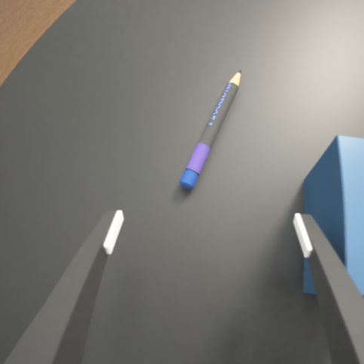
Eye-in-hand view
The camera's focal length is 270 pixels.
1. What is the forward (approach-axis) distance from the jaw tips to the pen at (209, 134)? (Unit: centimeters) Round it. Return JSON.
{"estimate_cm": 6}
